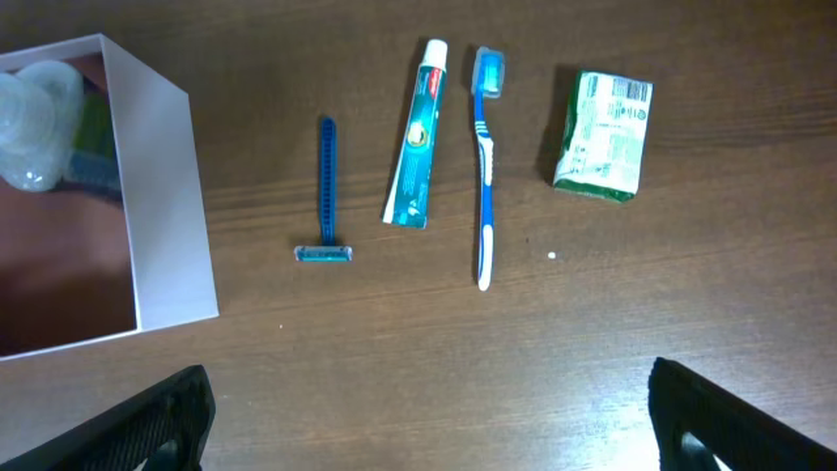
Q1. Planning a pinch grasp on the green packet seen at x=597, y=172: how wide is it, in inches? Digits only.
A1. 2.1

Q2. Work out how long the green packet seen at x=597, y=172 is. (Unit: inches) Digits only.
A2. 3.5

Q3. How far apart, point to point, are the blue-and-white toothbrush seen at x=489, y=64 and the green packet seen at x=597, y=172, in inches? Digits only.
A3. 4.6

